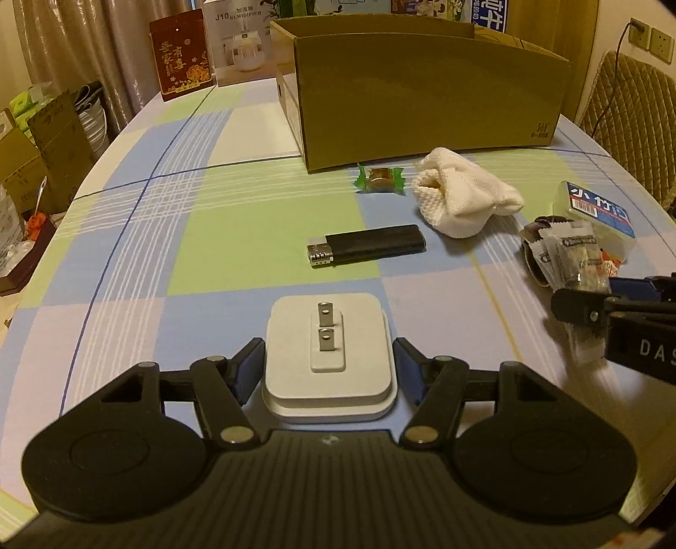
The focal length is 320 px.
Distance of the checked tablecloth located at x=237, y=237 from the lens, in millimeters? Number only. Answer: 237
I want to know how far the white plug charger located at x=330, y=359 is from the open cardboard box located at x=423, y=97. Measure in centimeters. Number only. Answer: 24.6
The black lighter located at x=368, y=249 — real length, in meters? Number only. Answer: 0.082
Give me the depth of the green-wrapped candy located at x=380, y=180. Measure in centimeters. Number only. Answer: 26.0
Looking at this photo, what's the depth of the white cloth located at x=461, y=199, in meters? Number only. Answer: 0.185
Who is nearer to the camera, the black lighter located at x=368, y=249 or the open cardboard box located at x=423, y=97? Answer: black lighter
